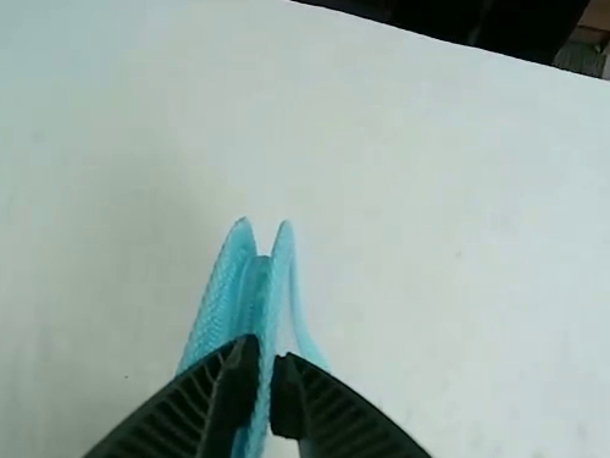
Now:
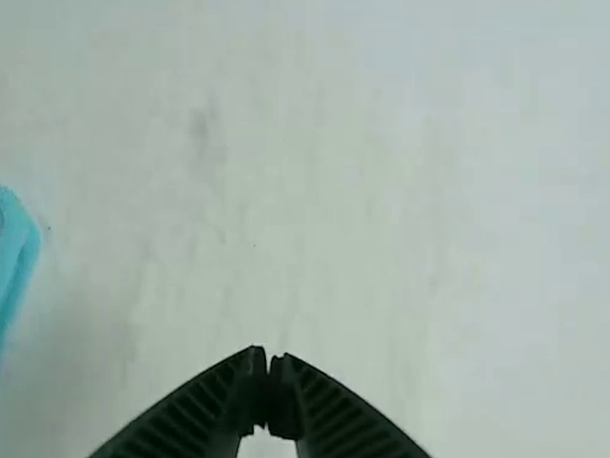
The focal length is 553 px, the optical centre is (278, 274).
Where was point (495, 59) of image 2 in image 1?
out of view
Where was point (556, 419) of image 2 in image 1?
out of view
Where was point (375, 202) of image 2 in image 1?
out of view
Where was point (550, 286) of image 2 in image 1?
out of view
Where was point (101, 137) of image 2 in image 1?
hidden
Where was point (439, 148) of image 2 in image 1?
out of view
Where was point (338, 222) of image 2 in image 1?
out of view
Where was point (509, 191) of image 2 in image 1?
out of view
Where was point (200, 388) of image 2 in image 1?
on the gripper
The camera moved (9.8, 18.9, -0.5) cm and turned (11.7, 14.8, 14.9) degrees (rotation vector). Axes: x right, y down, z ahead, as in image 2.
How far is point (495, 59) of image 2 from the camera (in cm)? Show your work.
Same point in image 1: out of view, so can't triangulate
Estimated depth ≈ 30.9 cm
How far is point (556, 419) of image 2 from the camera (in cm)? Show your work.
Same point in image 1: out of view, so can't triangulate
Estimated depth ≈ 24.7 cm
